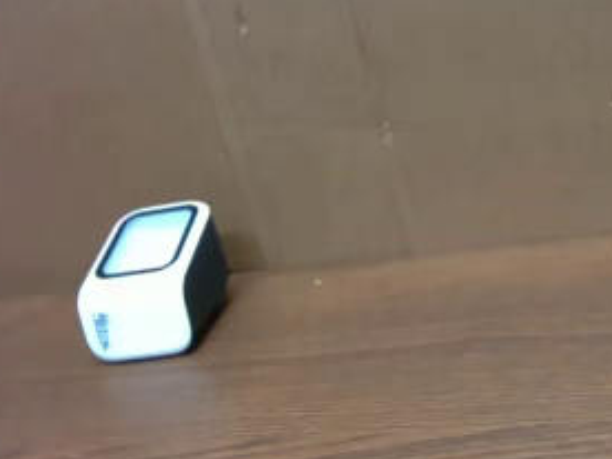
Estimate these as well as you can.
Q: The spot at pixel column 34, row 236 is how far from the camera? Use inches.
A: Roughly 32.1 inches.
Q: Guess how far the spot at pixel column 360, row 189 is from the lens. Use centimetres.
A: Roughly 65.6 centimetres.
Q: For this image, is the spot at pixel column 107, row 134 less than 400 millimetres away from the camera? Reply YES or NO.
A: NO.
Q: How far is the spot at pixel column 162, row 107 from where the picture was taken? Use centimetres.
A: Roughly 69.5 centimetres.
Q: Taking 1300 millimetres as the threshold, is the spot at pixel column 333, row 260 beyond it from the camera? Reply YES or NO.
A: NO.
